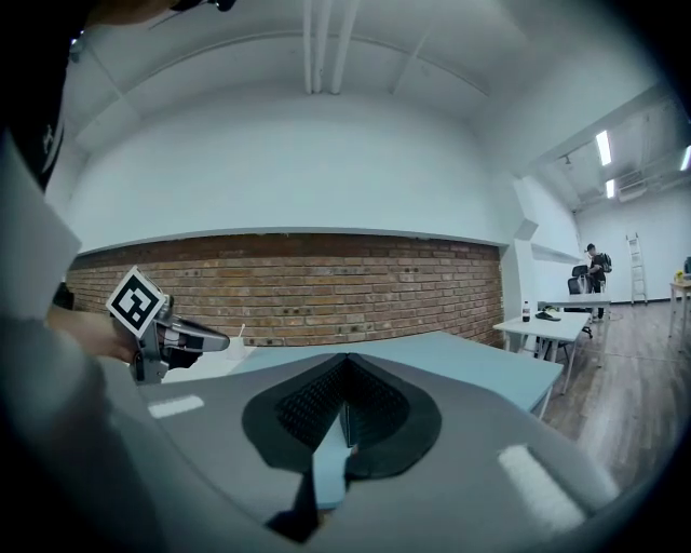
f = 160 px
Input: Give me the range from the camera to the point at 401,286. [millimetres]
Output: 1004 millimetres.
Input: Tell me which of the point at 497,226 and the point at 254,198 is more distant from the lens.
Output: The point at 497,226.
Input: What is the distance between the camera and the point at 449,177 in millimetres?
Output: 1026 millimetres.
